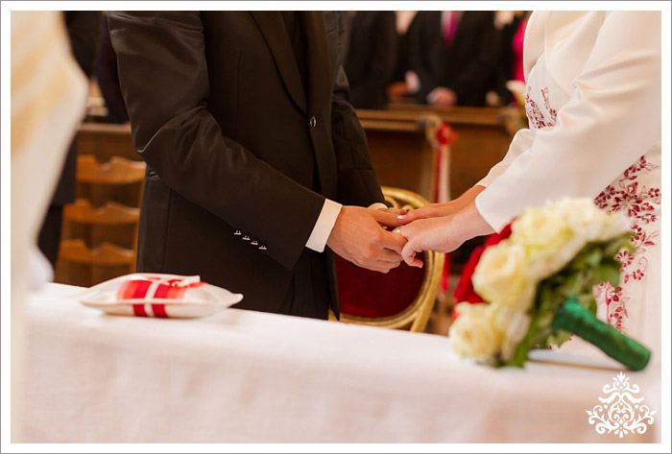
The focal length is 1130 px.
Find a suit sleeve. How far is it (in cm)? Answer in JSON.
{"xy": [201, 136], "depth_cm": 199.9}
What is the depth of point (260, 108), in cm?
211.3
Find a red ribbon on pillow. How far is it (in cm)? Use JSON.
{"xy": [155, 293], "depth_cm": 161.5}
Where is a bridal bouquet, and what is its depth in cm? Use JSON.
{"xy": [543, 285], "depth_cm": 139.7}
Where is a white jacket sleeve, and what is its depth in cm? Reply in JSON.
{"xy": [588, 125], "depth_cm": 168.6}
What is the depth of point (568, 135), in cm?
170.0
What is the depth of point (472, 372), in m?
1.423
